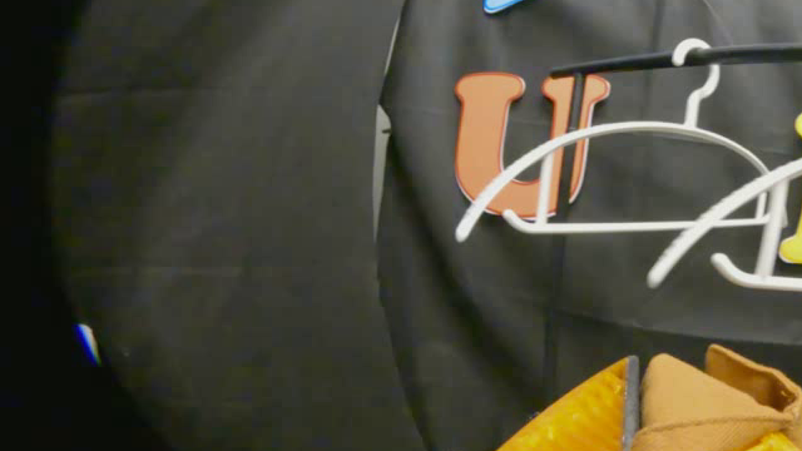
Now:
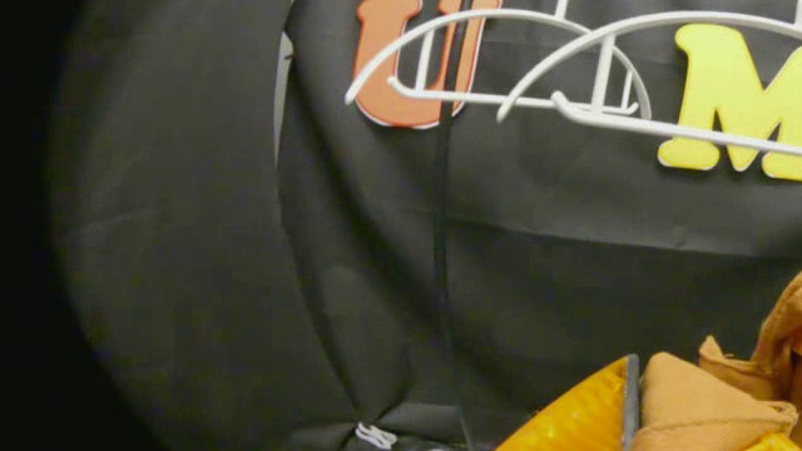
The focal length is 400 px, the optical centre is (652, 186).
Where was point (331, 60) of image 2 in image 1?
[432, 140]
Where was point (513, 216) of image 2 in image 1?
[626, 310]
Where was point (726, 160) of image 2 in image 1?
out of view
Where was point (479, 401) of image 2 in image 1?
out of view
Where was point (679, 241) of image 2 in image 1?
[800, 337]
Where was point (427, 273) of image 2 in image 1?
[530, 357]
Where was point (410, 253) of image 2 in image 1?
[513, 337]
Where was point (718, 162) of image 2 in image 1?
out of view
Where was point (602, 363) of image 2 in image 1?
out of view
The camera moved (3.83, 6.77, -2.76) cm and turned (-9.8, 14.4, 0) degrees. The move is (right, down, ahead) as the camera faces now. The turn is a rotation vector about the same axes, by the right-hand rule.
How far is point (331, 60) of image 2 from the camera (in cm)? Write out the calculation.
In image 1: (432, 140)
Lens distortion: too large to triangulate
Depth by eye ≈ 57.4 cm
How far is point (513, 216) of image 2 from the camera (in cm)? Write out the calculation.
In image 1: (626, 310)
Lens distortion: too large to triangulate
Depth by eye ≈ 67.5 cm
